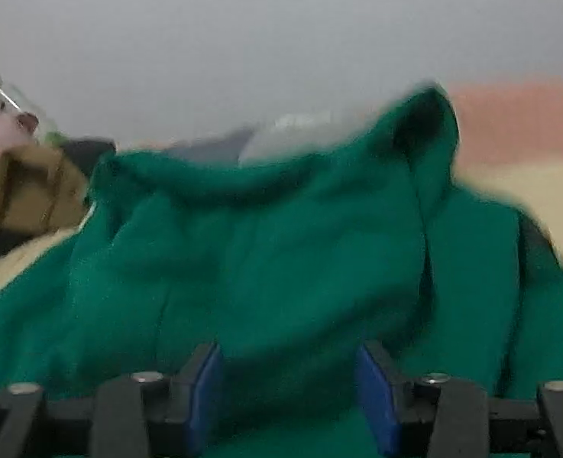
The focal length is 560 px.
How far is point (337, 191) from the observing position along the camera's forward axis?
0.393 m

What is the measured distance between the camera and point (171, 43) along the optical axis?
165.9cm

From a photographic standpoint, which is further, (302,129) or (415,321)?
(302,129)

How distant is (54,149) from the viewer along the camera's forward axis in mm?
692

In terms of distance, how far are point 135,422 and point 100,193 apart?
453 mm

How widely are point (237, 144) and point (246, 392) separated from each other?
482mm

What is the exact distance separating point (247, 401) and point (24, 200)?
0.526 metres

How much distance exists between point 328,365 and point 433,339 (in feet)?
0.194

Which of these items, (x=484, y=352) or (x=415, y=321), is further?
(x=415, y=321)

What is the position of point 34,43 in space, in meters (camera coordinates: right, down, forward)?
(-0.855, -0.639, 1.743)

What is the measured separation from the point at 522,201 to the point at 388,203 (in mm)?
145

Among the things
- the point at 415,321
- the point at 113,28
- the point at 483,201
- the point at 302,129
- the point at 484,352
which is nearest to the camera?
the point at 484,352

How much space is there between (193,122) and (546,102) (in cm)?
140.1

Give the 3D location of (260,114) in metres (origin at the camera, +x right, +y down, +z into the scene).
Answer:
(-0.067, -0.357, 1.729)

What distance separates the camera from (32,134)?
1.808 metres

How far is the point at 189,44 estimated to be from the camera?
1.650 metres

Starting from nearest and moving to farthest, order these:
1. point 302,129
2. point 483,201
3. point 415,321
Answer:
point 415,321, point 483,201, point 302,129

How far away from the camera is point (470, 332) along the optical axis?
0.277 meters

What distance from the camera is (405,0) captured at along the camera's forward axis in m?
1.427

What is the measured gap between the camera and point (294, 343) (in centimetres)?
27.7

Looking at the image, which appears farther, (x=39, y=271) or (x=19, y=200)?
(x=19, y=200)

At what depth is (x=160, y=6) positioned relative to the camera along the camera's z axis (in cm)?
159.8

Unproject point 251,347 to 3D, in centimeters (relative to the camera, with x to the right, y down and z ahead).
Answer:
(-1.5, 5.9, 27.6)
